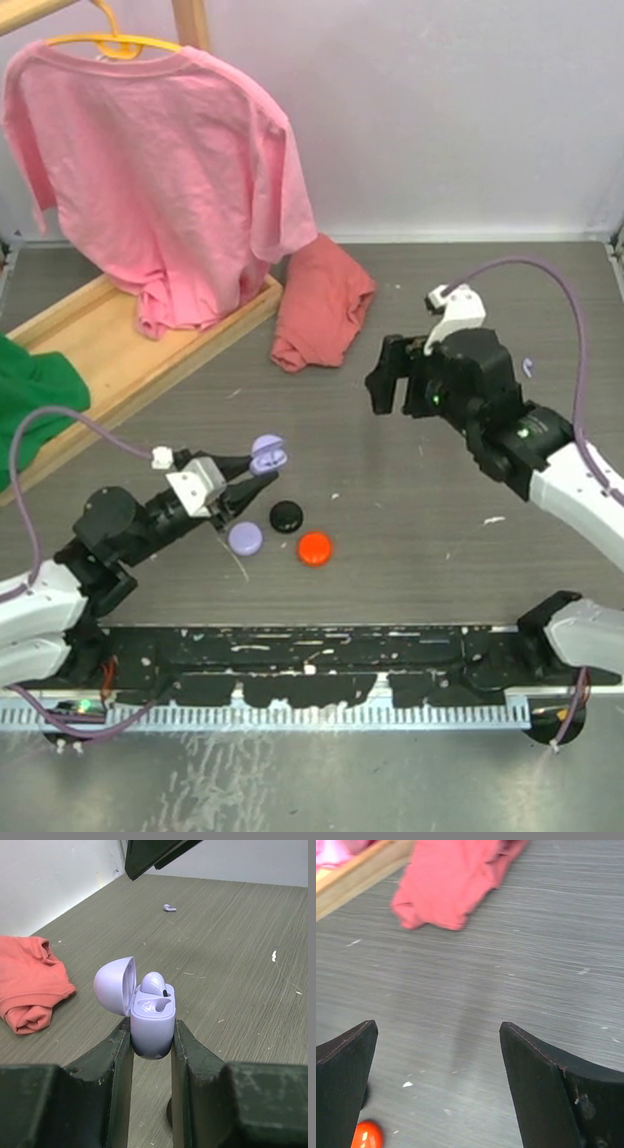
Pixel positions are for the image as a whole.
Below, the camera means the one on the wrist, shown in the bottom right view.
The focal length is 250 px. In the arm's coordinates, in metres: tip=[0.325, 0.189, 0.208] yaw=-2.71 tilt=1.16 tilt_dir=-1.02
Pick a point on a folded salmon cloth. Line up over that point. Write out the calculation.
Folded salmon cloth: pixel (451, 878)
Where the gripper would land: (477, 1048)
Gap right in the image ≈ -0.021 m
Gap up in the image ≈ 0.228 m
Image right, in the arm's axes = (cos(yaw), sin(yaw)) = (cos(-2.71), sin(-2.71)) = (-0.908, -0.418)
Image up, in the arm's axes = (-sin(yaw), cos(yaw)) = (0.418, -0.908)
Move = gap right × image right + gap up × image up = -0.021 × (-0.908, -0.418) + 0.228 × (0.418, -0.908) = (0.114, -0.198) m
Target = tip + move = (0.325, 0.189) + (0.114, -0.198) = (0.439, -0.009) m
Distance to move = √(0.114² + (-0.198)²) = 0.228 m
Lined up already (within 0.02 m)? 0.228 ≥ 0.02, so no
